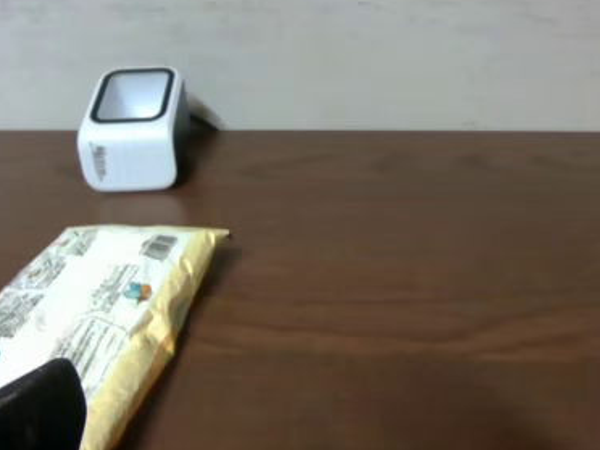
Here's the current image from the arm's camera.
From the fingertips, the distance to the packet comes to 25.2 cm.
